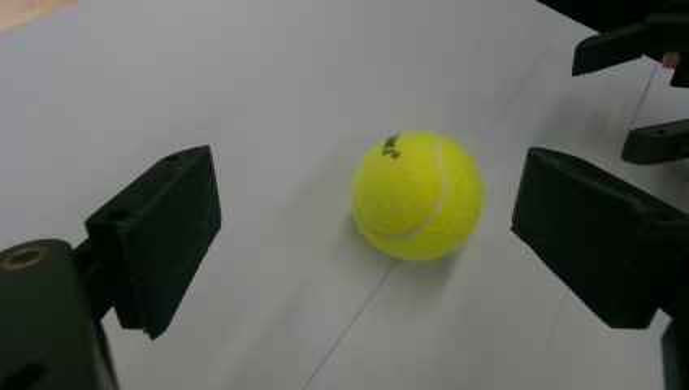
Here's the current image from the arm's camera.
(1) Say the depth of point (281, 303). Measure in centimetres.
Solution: Estimated at 18.0 cm.
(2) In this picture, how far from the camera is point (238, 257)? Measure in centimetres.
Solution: Looks like 18.8 cm.
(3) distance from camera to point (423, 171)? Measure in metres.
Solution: Estimated at 0.157 m.
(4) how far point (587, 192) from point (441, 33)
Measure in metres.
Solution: I'd say 0.292 m.
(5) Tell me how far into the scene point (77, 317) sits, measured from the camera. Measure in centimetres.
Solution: About 5.0 cm from the camera.
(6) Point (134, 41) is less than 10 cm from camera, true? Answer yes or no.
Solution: no
